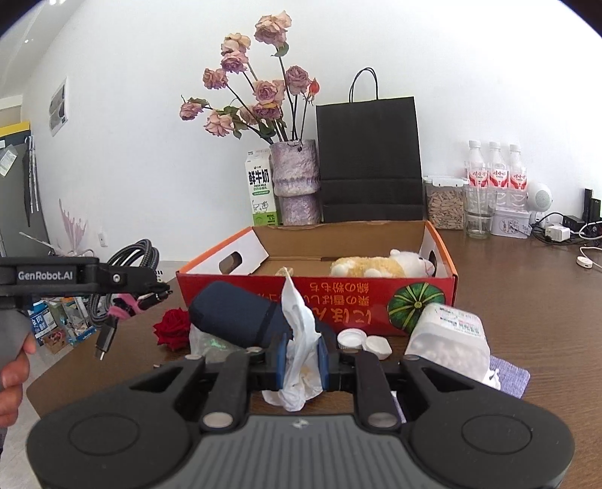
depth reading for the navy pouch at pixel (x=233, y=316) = 23.8 cm
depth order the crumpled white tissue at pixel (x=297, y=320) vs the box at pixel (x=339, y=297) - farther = the box
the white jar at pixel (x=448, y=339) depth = 17.6 cm
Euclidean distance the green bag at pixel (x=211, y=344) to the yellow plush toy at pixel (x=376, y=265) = 19.8 cm
